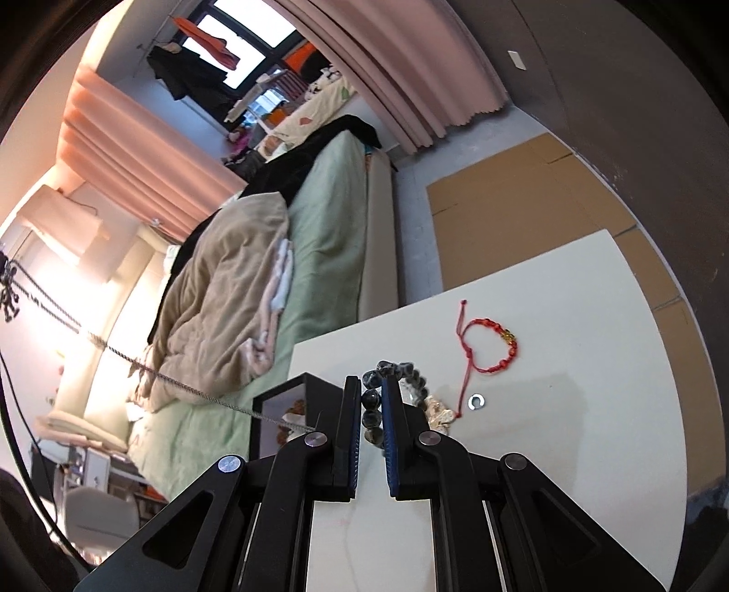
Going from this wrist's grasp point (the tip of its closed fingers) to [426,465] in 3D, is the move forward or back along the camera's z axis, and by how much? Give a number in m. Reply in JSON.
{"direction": "back", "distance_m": 0.058}

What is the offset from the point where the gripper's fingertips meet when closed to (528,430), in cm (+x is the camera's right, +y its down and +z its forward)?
(11.9, 5.1, 4.4)

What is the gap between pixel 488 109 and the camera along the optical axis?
44.08 inches

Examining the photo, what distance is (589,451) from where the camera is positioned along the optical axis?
0.13m

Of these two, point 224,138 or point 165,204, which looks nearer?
point 165,204

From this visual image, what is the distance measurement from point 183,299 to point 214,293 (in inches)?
11.13

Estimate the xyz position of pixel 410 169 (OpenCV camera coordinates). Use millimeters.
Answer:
(234, -802, 1408)

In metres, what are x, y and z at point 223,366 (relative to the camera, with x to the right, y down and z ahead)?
(-0.267, 0.099, 0.462)

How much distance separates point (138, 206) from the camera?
160.8 centimetres

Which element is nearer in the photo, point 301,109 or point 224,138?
point 301,109

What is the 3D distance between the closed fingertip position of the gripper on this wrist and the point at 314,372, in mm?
252

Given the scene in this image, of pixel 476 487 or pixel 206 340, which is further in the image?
pixel 206 340

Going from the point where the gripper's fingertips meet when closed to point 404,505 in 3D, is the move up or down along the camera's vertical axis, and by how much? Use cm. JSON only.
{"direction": "down", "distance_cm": 13.1}

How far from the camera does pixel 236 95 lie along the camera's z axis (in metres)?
1.52

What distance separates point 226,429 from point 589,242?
23.93 inches

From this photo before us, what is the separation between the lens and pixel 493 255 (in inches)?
31.66

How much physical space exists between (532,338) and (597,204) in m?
0.79

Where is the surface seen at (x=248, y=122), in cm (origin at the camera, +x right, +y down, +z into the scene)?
(-109.0, -173.4, 195.3)

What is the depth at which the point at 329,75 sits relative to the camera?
1.12m

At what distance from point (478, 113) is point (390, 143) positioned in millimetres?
546

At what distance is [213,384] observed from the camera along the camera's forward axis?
45.2 cm

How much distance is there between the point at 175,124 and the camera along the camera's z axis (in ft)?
4.96

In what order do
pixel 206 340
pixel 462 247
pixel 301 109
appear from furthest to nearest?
pixel 301 109, pixel 462 247, pixel 206 340

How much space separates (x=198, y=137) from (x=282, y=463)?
2.70 m

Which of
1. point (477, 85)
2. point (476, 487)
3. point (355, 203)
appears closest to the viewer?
point (476, 487)

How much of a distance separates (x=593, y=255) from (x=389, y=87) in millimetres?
1374

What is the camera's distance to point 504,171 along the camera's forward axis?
93.8cm
